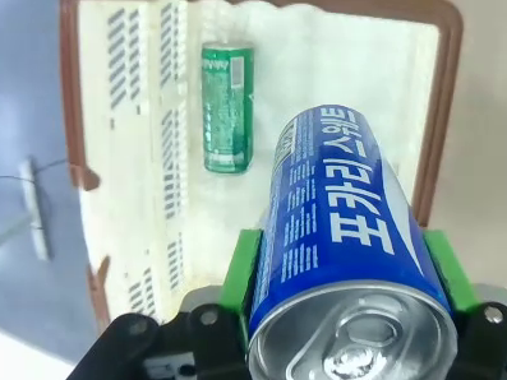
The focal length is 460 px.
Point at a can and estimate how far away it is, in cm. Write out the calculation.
Position in the image: (226, 60)
Edges: (227, 43), (227, 172)
Apparent size = 172 - 43 = 129 px
Physical size ≈ 12.6 cm
Depth = focal length · physical size / apparent size = 460 · 12.6 / 129 = 44.9 cm
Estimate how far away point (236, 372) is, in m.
0.081
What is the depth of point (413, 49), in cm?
43.3
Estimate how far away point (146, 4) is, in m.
0.368
